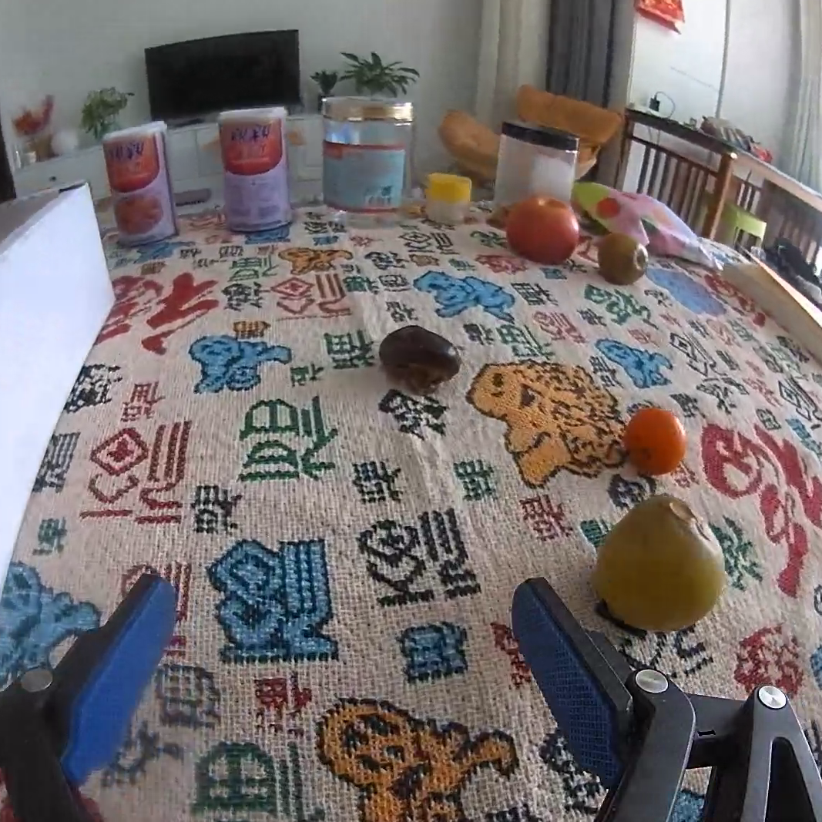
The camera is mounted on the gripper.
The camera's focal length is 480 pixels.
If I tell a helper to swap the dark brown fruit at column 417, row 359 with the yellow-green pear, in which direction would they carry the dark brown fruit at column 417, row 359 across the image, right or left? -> Right
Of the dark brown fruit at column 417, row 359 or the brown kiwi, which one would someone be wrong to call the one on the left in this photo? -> The brown kiwi
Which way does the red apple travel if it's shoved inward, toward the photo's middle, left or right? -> Left
